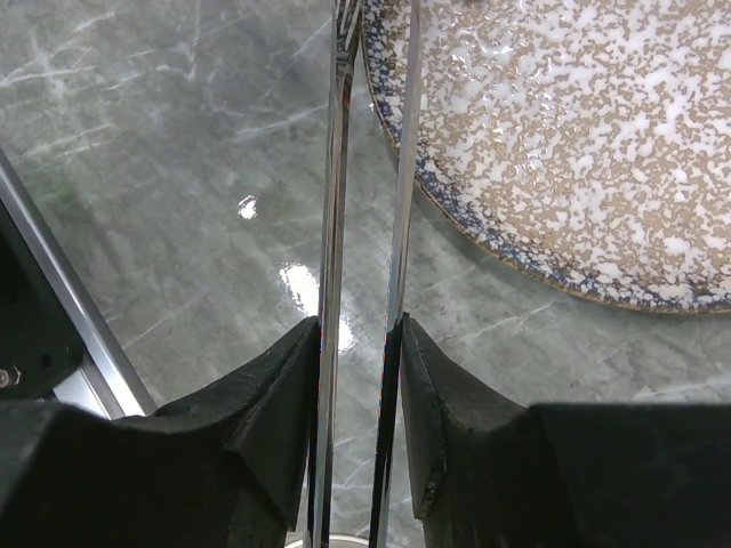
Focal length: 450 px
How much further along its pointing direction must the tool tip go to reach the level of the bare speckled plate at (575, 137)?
9.5 centimeters
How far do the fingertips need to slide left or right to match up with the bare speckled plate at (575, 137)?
9.5 centimeters to the right
